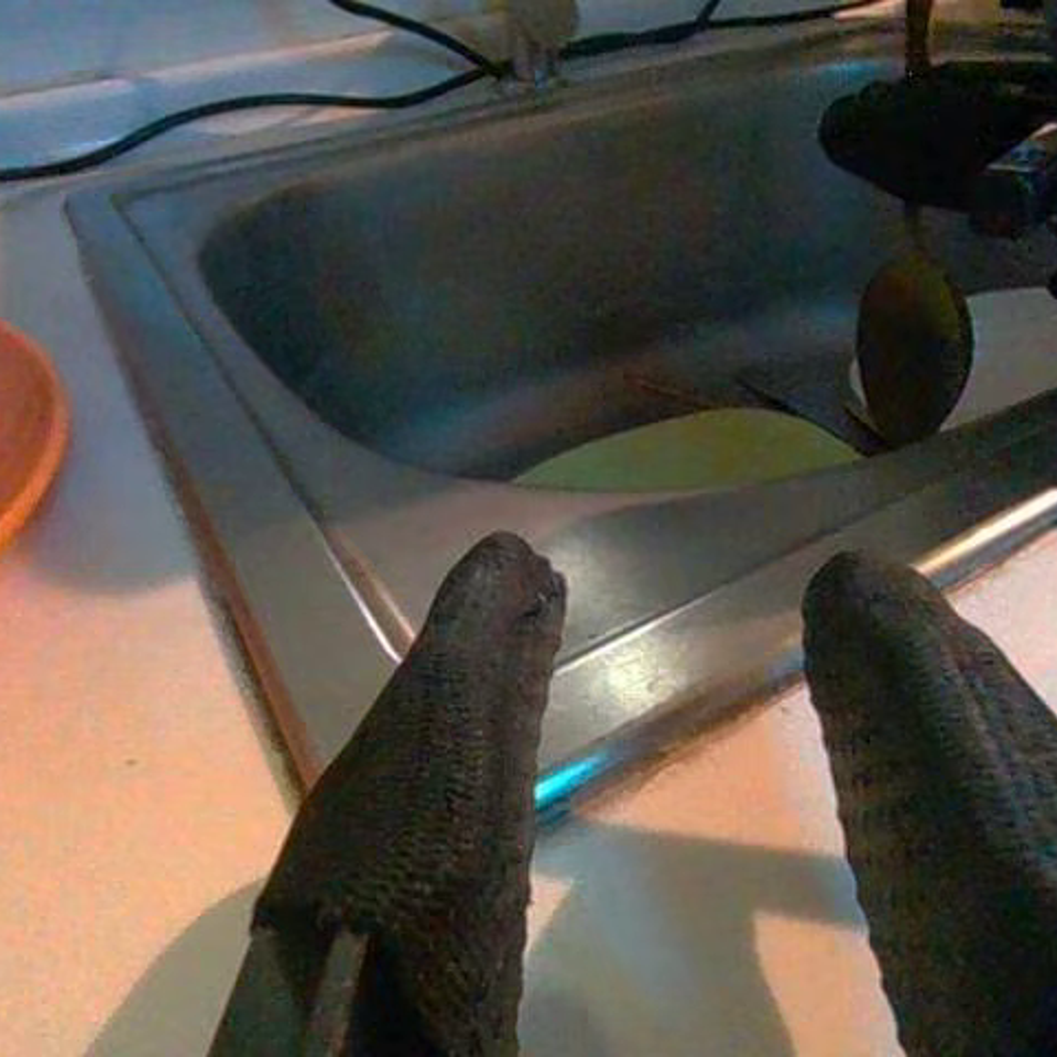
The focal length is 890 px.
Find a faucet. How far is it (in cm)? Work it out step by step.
Pixel: (536, 34)
Edge pixels: (509, 44), (564, 44)
Apparent span = 564 - 509 = 55 px
Physical span: about 2.9 cm
Distance = focal length * physical span / apparent span = 890 * 2.9 / 55 = 46.9 cm
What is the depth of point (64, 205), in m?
0.384
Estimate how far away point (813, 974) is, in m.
0.104
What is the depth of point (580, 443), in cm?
51.2
